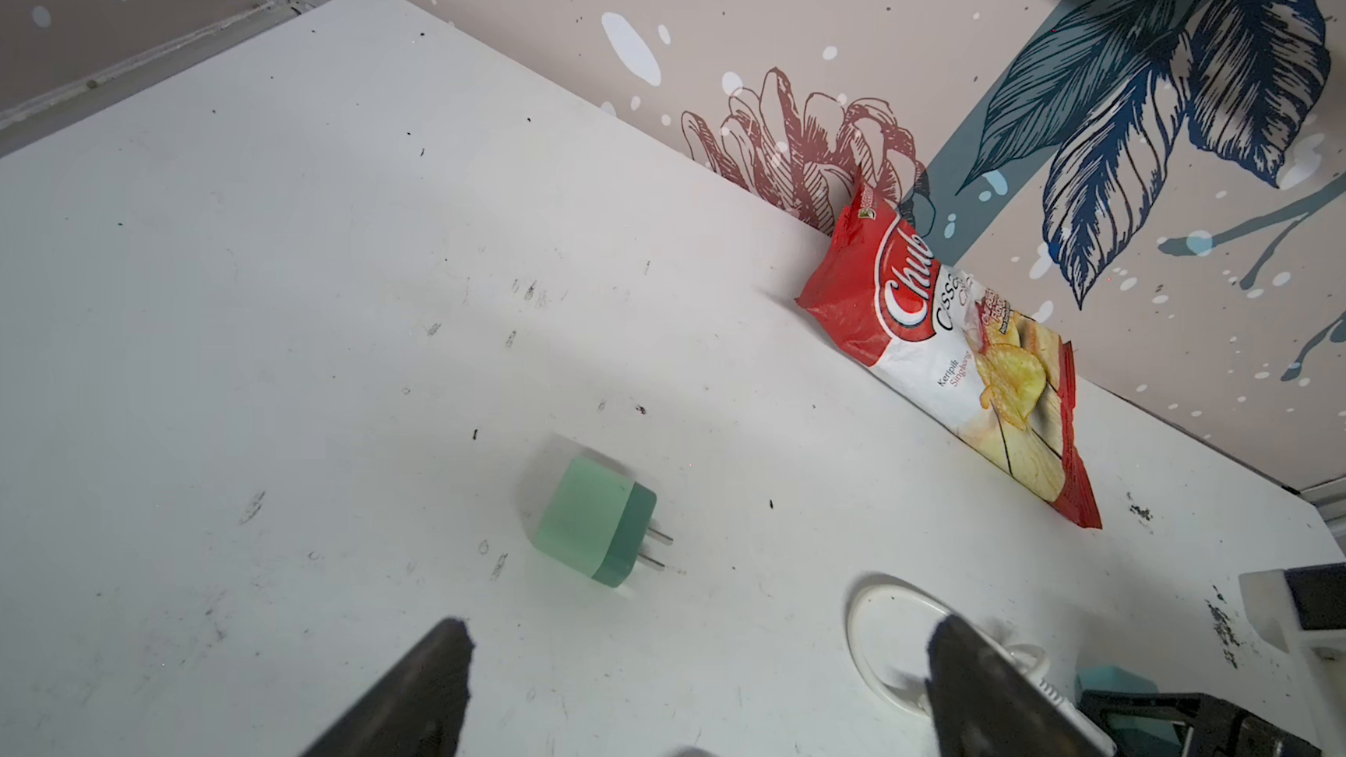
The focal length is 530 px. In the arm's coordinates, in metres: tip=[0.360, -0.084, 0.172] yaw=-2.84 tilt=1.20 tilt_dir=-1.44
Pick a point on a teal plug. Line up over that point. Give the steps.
Teal plug: pixel (593, 529)
Going straight down, the gripper lands at: (521, 738)
Offset right in the image ≈ 0.012 m
Offset up in the image ≈ 0.070 m
Image right, in the arm's axes = (cos(yaw), sin(yaw)) = (cos(-2.84), sin(-2.84)) = (-0.955, -0.297)
Image up, in the arm's axes = (-sin(yaw), cos(yaw)) = (0.297, -0.955)
Move = offset right * image right + offset up * image up = 0.012 * (-0.955, -0.297) + 0.070 * (0.297, -0.955) = (0.009, -0.070) m
Goal = tip + move = (0.360, -0.084) + (0.009, -0.070) = (0.369, -0.154) m
Distance to move = sqrt(0.009^2 + (-0.070)^2) = 0.071 m
Lined up to begin with (within 0.02 m)? 0.071 >= 0.02, so no
